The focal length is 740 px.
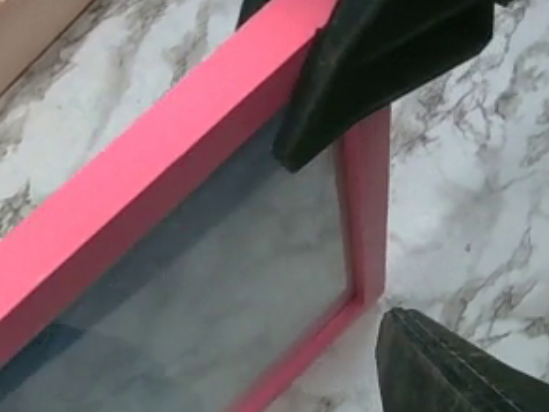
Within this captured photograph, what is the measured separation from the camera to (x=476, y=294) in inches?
21.28

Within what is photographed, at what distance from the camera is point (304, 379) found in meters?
0.524

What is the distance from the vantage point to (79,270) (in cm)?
20.6

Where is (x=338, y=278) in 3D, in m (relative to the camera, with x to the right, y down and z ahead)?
(0.038, 0.044, 0.445)

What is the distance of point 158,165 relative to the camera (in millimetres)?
202

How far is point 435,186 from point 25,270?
0.430 m

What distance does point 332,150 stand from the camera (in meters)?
0.313

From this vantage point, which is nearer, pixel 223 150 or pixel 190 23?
pixel 223 150

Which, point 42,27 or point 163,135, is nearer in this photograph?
point 163,135

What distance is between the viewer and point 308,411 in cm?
51.4

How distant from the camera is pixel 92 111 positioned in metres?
0.634

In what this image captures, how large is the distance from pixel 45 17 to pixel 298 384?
0.378 m

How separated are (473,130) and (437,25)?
0.374 metres

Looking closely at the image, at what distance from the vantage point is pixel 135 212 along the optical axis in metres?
0.208

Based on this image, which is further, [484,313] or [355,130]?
[484,313]

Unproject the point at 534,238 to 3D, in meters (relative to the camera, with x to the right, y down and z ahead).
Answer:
(0.191, 0.025, 0.555)

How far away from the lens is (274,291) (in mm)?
378

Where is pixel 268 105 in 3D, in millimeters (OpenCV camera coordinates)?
(-2, -30, 227)

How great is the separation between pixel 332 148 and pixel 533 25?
395 millimetres

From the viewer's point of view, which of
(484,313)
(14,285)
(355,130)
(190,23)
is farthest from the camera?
(190,23)

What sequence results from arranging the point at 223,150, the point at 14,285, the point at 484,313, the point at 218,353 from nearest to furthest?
the point at 14,285 → the point at 223,150 → the point at 218,353 → the point at 484,313

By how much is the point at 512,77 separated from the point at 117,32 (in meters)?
0.345

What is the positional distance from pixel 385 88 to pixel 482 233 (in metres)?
0.341
